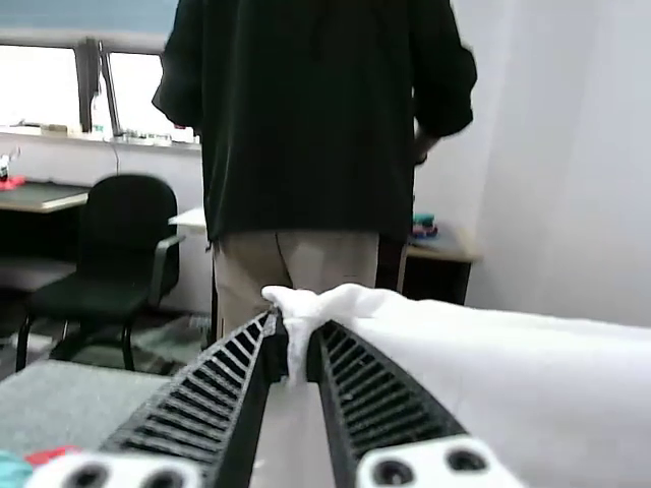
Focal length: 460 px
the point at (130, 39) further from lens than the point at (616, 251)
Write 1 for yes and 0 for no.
1

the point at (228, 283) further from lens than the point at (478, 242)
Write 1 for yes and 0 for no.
0

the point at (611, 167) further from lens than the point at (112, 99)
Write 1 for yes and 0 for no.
0

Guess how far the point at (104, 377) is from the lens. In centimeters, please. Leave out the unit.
74.3

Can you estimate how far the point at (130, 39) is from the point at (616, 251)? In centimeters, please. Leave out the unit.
230.2

